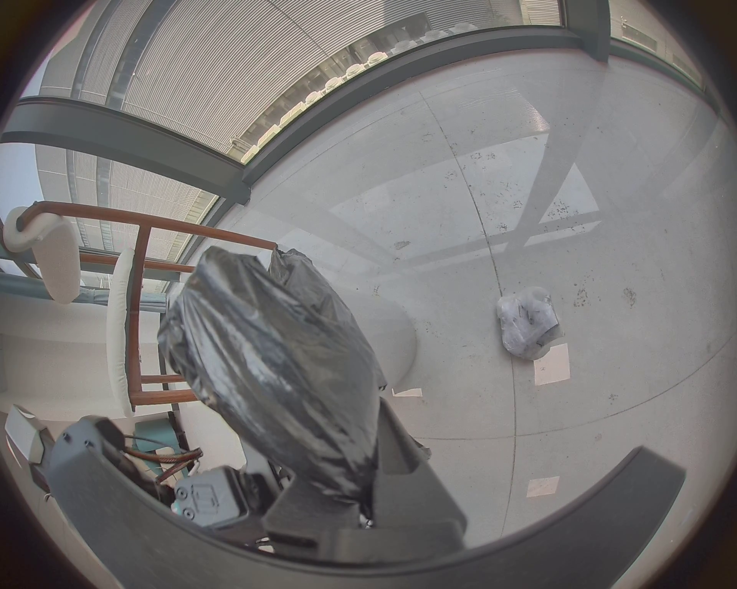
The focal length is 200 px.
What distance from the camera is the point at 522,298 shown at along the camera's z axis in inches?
9.86

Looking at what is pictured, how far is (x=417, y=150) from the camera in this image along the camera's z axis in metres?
0.39

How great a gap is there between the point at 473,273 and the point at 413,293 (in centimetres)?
11.8

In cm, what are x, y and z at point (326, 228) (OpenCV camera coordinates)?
(-10.9, -17.3, 49.4)

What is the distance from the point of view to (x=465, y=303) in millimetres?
333

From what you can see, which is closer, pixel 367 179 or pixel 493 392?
pixel 493 392

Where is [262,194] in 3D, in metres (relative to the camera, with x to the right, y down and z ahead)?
(-0.422, -0.400, 0.683)

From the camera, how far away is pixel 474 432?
0.29 meters

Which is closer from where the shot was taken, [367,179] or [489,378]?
[489,378]

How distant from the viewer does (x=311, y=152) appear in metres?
0.57

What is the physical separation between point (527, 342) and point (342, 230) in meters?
0.44

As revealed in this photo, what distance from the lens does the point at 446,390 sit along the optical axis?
33.1 centimetres

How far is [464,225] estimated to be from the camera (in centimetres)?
34.3

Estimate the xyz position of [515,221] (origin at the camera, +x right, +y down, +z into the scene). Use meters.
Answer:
(0.265, -0.134, 0.297)

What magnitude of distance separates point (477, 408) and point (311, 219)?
590mm

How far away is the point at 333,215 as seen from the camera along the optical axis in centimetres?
48.9

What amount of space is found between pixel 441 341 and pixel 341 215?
1.223ft

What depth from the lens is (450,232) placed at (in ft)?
1.16

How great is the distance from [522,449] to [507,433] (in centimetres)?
4.7

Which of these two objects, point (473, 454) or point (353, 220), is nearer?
point (473, 454)

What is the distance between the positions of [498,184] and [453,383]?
386 mm
